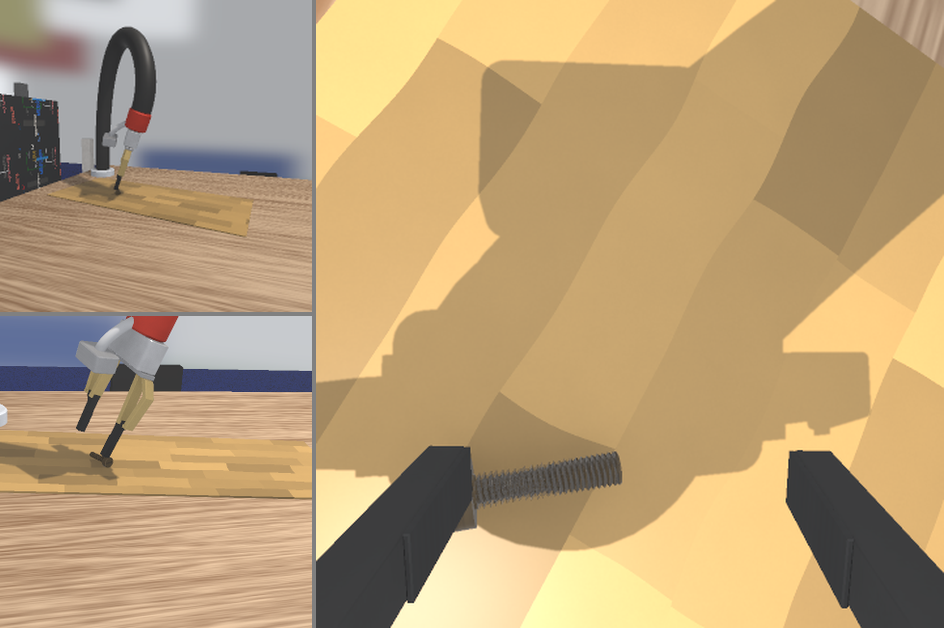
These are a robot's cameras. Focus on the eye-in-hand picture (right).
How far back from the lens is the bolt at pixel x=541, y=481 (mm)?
Maybe 125 millimetres.
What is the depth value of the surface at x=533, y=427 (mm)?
136 millimetres, roughly.
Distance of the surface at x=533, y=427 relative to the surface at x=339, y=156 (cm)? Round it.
roughly 8 centimetres
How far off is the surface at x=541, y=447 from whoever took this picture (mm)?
Estimated at 136 millimetres.
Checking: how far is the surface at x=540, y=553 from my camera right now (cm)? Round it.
Its depth is about 13 centimetres.
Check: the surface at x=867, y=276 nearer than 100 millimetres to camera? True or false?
False
